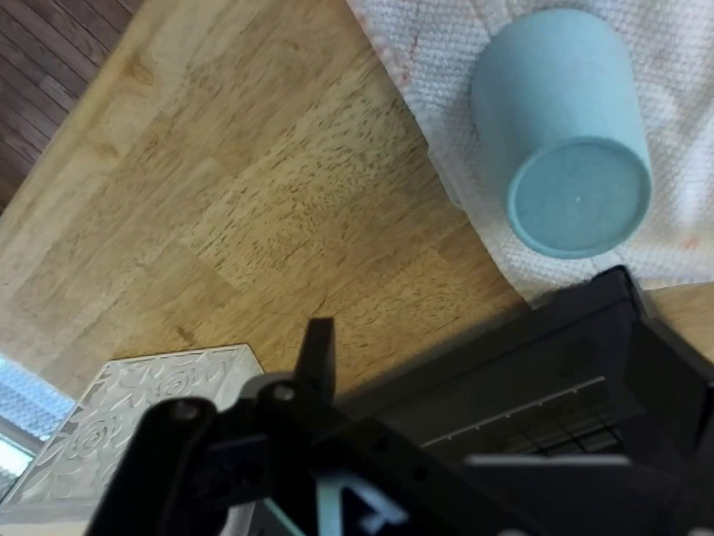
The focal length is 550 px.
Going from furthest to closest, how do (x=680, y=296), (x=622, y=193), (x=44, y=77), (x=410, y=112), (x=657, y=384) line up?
(x=44, y=77)
(x=680, y=296)
(x=410, y=112)
(x=622, y=193)
(x=657, y=384)

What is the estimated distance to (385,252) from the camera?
1.341ft

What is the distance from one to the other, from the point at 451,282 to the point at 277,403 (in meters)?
0.315

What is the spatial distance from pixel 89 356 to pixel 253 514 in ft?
0.762

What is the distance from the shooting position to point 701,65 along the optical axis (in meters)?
0.286

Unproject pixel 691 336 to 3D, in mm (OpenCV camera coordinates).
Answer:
(249, 51, 395)

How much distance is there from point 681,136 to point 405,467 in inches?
12.04

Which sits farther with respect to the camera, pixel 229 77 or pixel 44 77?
pixel 44 77

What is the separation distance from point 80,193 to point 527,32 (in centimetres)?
34.5

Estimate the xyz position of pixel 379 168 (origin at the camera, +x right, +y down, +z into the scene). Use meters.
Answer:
(0.016, -0.067, 0.369)

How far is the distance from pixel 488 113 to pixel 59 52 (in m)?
1.522

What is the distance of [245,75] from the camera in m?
0.347

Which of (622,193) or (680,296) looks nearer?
(622,193)

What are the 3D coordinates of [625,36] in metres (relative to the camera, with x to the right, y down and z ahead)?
(0.145, -0.124, 0.288)

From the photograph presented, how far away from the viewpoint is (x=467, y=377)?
0.401m

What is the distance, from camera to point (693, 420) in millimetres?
124

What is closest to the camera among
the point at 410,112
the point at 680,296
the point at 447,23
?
the point at 447,23

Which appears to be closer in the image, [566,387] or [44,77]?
[566,387]

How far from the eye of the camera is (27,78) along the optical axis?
5.014 feet

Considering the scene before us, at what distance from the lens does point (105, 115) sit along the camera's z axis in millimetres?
387

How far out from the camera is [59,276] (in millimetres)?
495

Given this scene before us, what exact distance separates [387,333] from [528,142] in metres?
0.247

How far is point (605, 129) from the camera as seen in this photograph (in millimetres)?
230
